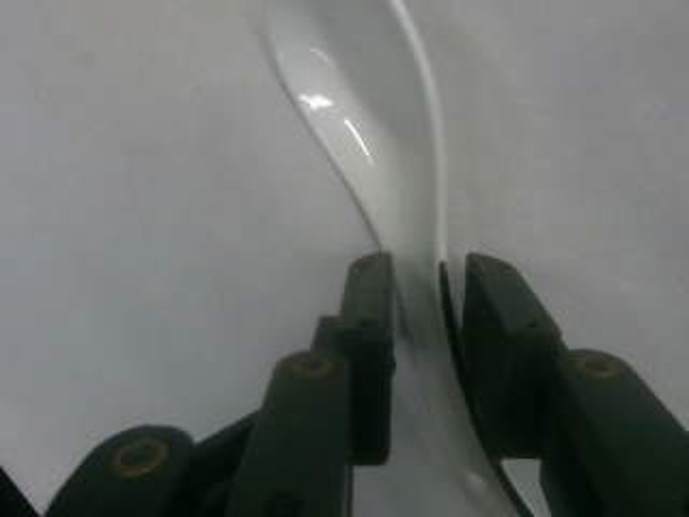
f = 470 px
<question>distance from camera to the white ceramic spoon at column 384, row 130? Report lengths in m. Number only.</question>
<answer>0.104</answer>
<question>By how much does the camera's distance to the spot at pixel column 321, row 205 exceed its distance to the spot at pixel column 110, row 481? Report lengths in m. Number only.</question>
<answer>0.064</answer>
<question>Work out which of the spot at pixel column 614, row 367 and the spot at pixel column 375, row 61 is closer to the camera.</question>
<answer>spot at pixel column 614, row 367</answer>
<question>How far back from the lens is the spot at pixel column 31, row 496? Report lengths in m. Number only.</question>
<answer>0.128</answer>
